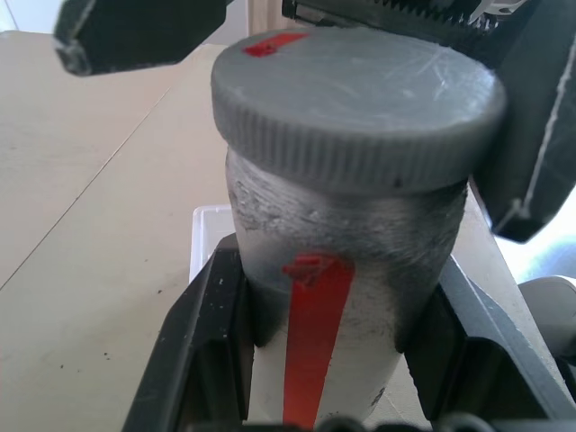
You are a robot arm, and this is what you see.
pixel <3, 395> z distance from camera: 205 millimeters
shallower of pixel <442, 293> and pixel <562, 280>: Pixel <442, 293>
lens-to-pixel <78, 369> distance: 218 millimeters
